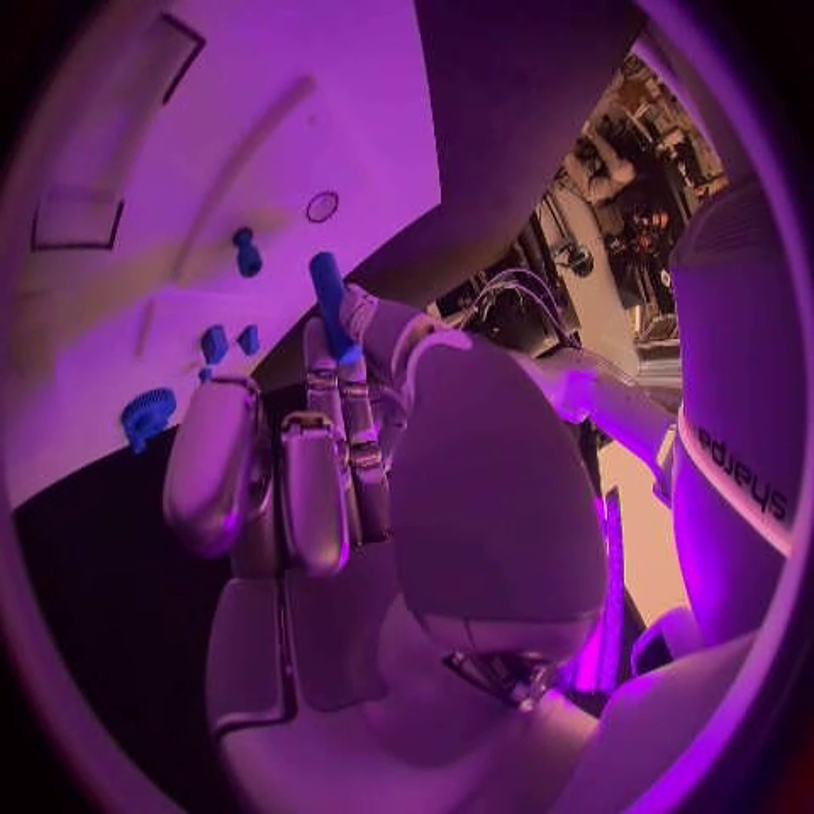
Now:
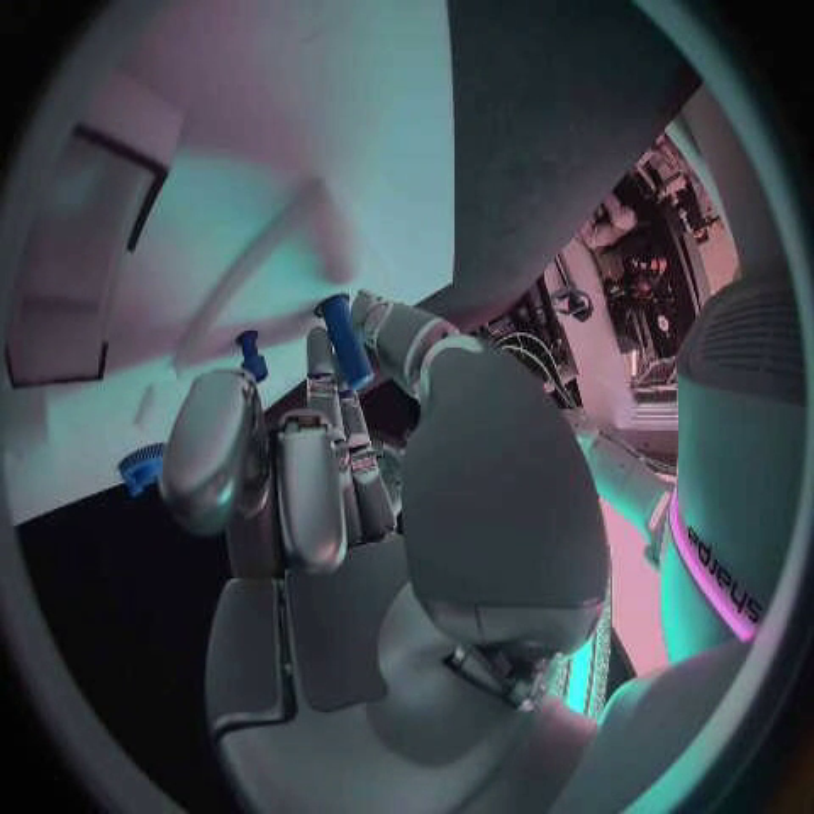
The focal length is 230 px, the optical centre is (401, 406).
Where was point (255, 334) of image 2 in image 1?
[250, 232]
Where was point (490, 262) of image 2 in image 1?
[478, 183]
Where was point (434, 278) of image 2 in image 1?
[423, 198]
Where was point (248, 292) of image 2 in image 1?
[247, 179]
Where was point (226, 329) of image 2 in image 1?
[225, 223]
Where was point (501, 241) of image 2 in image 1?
[485, 158]
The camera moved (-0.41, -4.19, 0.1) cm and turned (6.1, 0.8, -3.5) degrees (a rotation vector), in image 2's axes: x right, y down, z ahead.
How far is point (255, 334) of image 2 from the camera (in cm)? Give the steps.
In image 1: (250, 232)
Lens distortion: too large to triangulate
Estimated depth ≈ 10.2 cm
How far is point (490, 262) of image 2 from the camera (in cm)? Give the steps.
In image 1: (478, 183)
Lens distortion: too large to triangulate
Estimated depth ≈ 21.2 cm
